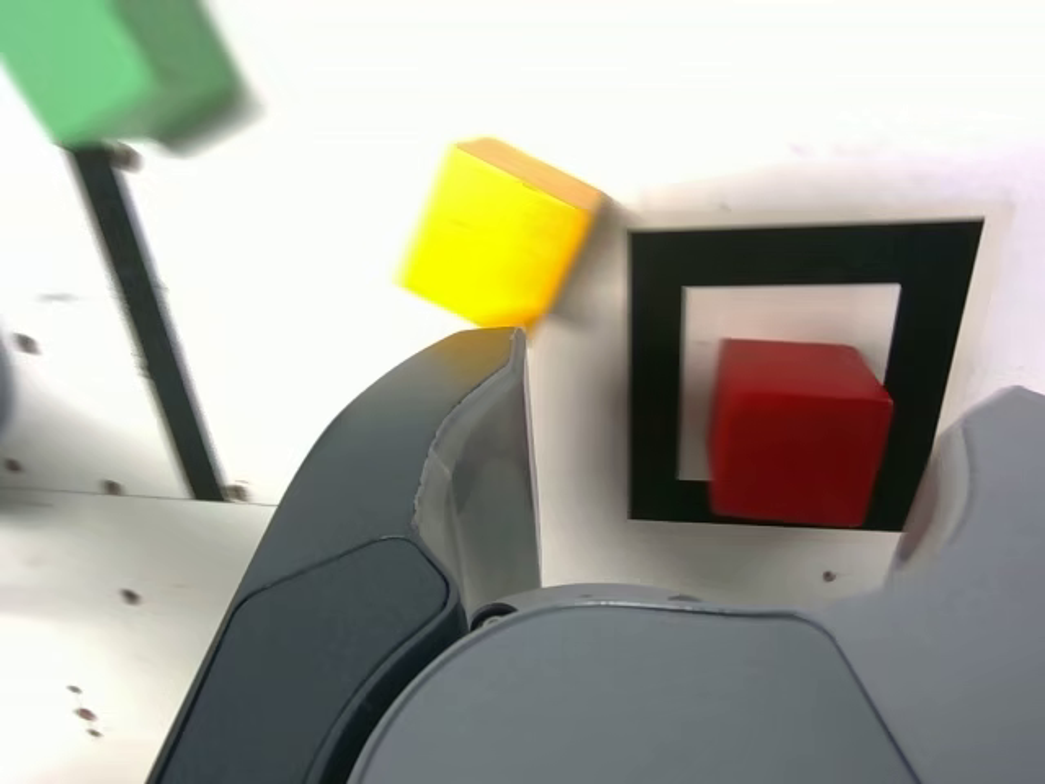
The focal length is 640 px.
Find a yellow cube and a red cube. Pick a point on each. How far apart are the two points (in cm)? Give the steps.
Yellow cube: at (497, 234), depth ≈ 16.2 cm
Red cube: at (799, 432), depth ≈ 16.7 cm
Gap across the image ≈ 9.4 cm
Depth gap = 16.7 - 16.2 = 0.5 cm
Straight-line distance = sqrt(gap across the image^2 + depth gap^2) = sqrt(9.4^2 + 0.5^2) = 9.4 cm
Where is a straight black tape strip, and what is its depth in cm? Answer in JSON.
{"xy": [149, 325], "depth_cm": 24.3}
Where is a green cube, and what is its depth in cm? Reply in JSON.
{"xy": [123, 67], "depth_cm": 16.2}
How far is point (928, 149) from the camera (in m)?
0.170
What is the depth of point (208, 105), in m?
0.197
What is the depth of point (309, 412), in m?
0.246
